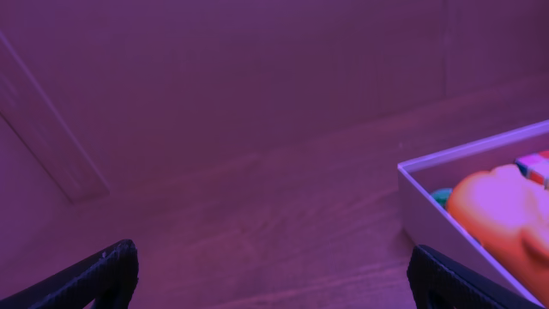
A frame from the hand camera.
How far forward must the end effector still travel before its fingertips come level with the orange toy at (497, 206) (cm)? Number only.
11.3
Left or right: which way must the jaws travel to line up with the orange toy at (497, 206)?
right
